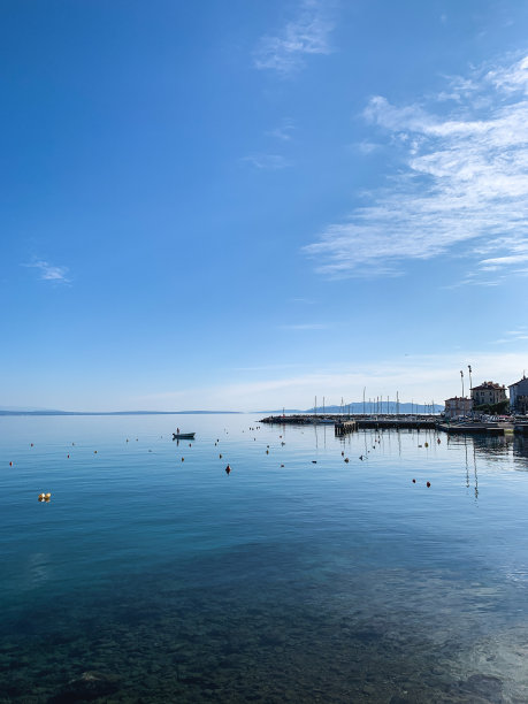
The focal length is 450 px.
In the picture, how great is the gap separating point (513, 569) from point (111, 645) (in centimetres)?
1892

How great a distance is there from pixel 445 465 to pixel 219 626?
57585 millimetres

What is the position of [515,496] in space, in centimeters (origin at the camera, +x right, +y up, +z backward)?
(2358, -1351, -4234)

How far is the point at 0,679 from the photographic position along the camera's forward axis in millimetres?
13703

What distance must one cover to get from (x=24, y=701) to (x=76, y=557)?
13457mm

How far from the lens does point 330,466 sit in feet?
223

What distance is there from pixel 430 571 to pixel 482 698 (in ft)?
34.1

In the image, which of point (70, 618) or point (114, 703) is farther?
point (70, 618)

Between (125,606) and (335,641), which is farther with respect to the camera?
(125,606)

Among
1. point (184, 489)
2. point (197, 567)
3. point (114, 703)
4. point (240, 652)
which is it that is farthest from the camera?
point (184, 489)

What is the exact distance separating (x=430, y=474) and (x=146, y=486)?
35.2 meters

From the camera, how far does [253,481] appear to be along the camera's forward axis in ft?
179

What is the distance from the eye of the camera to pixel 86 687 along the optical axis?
13305mm

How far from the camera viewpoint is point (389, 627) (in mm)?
16703

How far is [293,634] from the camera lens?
16.3 metres

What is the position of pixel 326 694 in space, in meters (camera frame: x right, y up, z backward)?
(1.76, -9.71, -12.84)

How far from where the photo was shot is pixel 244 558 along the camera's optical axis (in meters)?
25.0

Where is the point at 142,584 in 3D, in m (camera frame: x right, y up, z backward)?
(-5.70, -10.89, -21.14)

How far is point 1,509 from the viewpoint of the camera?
39.3 m

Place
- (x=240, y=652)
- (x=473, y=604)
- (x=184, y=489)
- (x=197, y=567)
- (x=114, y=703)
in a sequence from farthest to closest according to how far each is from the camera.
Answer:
1. (x=184, y=489)
2. (x=197, y=567)
3. (x=473, y=604)
4. (x=240, y=652)
5. (x=114, y=703)

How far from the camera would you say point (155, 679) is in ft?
44.9

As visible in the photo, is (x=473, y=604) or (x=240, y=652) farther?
(x=473, y=604)

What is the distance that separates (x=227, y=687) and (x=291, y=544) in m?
14.6
